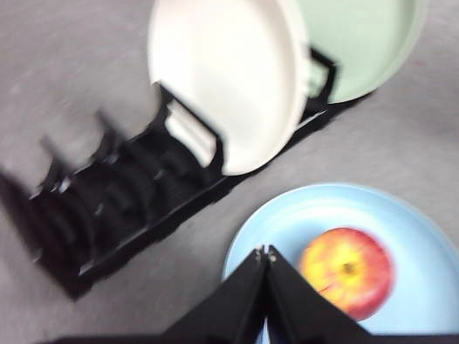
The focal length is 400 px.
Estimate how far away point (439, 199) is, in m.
0.406
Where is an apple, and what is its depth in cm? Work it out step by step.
Pixel: (346, 265)
Endpoints: (313, 240), (386, 297)
Size in the image = sqrt((386 - 313)^2 + (297 - 240)^2) = 93 px
Actual size ≈ 6.2 cm
Distance from the camera = focal length * actual size / size in the image = 400 * 6.2 / 93 = 26.7 cm
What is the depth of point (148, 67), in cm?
53.6
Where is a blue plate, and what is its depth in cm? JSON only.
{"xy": [434, 298], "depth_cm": 33.3}
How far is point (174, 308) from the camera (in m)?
0.340
